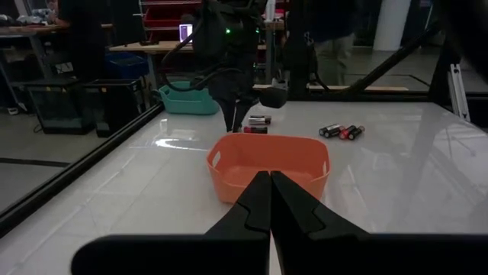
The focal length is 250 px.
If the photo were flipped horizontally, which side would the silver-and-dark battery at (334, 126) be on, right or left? left
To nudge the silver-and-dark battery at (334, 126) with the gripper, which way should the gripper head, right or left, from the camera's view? right
